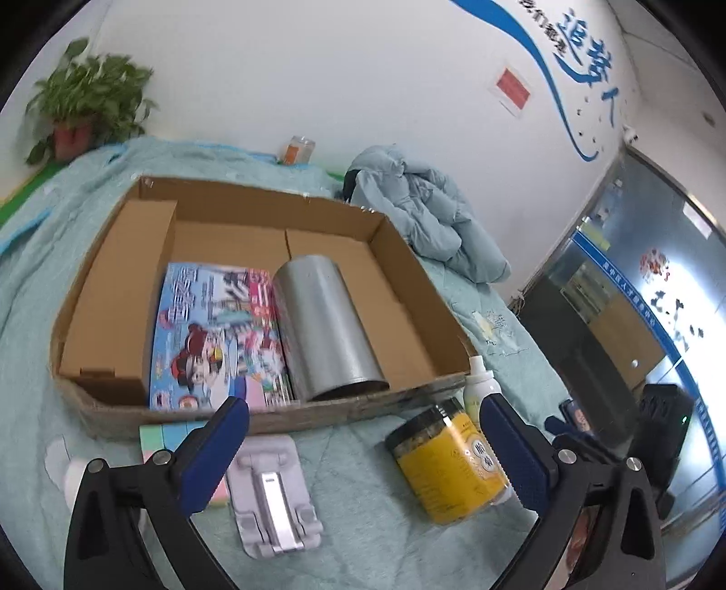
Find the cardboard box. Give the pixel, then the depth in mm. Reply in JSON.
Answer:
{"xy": [254, 213], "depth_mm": 425}

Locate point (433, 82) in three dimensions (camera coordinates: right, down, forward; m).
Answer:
(0.268, -0.891, 0.773)

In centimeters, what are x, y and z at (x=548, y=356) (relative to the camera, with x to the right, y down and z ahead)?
(173.2, 38.4, 218.4)

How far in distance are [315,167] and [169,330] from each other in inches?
31.20

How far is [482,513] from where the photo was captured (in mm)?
248

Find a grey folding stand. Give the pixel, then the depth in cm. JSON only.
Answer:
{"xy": [272, 495], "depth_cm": 18.3}

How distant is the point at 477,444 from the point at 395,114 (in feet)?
3.524

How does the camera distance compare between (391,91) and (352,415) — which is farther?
(391,91)

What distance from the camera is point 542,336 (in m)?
2.256

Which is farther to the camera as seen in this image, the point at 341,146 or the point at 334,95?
the point at 341,146

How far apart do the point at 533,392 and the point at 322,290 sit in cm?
47.0

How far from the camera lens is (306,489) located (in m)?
0.213

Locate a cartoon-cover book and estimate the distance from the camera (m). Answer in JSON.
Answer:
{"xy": [218, 336], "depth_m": 0.241}

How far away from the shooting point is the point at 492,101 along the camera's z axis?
2.916 ft

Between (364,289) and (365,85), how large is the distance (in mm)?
803

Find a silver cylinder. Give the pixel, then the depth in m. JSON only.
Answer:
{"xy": [325, 334], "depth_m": 0.248}

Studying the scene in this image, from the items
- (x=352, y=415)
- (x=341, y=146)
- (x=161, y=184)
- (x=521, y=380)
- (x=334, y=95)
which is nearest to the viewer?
(x=352, y=415)

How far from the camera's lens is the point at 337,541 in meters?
0.186

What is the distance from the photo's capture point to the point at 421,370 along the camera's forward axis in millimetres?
380

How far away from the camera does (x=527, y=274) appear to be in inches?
87.62

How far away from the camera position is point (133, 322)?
0.173 metres
